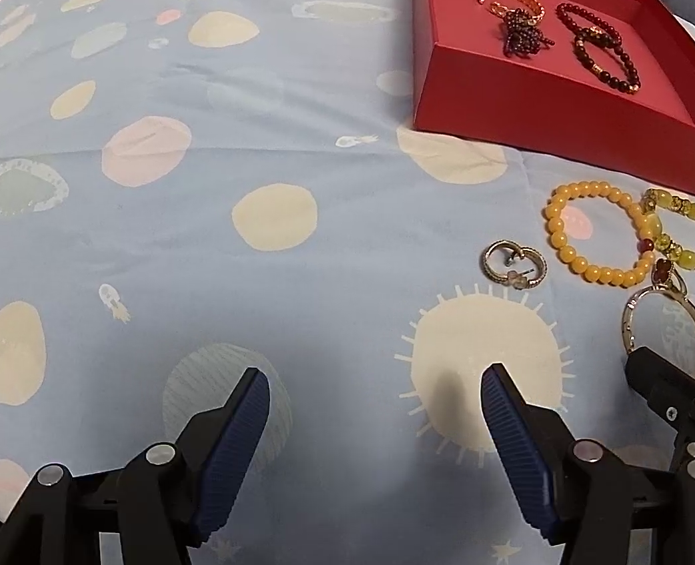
1. Depth reading at pixel [351, 318]?
a. 84 millimeters b. 149 millimeters
b
2. Depth reading at the red tray near [584, 123]?
a. 63 millimeters b. 163 millimeters c. 101 millimeters
b
3. Depth reading at pixel [135, 13]?
a. 346 millimeters b. 160 millimeters c. 235 millimeters
c
4. Depth reading at the gold brooch near [512, 264]?
a. 161 millimeters b. 332 millimeters
a
5. Depth reading at pixel [62, 385]?
a. 79 millimeters b. 48 millimeters c. 129 millimeters d. 29 millimeters
c
6. Depth reading at pixel [108, 267]?
a. 277 millimeters b. 82 millimeters c. 151 millimeters
c
